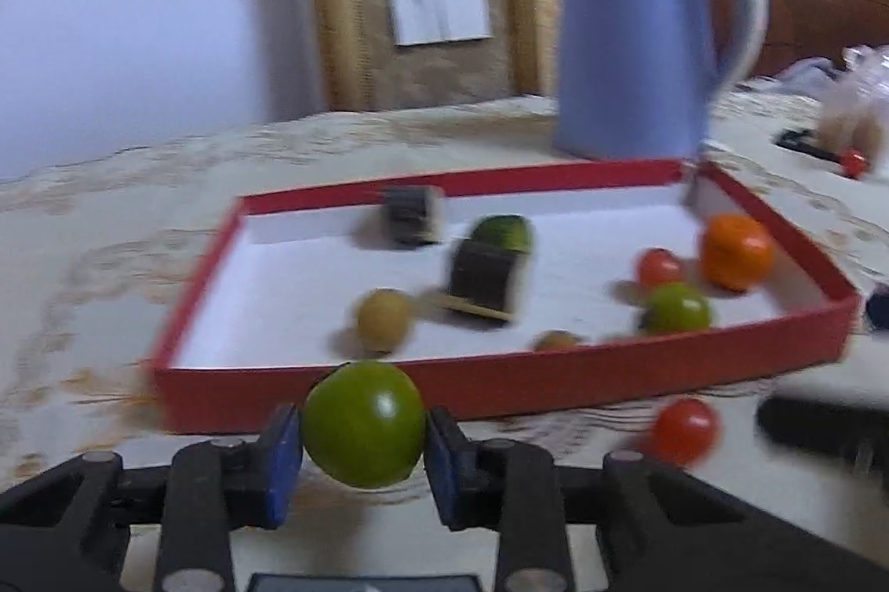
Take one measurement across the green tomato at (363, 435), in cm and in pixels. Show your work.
Physical size ~ 3.2 cm
Edge pixels: (363, 361), (363, 488)
Apparent size = 488 - 361 = 127 px
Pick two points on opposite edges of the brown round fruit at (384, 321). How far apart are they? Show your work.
Physical size ~ 2.5 cm
Edge pixels: (355, 321), (413, 321)
Apparent size = 413 - 355 = 58 px
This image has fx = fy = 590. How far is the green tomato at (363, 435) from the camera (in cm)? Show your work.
Depth = focal length * physical size / apparent size = 590 * 3.2 / 127 = 14.9 cm
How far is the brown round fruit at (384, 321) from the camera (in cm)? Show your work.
Depth = focal length * physical size / apparent size = 590 * 2.5 / 58 = 25.4 cm
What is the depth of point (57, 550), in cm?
6.4
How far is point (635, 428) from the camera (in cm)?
20.4
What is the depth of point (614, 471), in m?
0.089
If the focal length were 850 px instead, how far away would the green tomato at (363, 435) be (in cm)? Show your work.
Depth = focal length * physical size / apparent size = 850 * 3.2 / 127 = 21.4 cm
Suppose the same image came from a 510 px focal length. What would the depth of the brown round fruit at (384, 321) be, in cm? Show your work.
Depth = focal length * physical size / apparent size = 510 * 2.5 / 58 = 22.0 cm
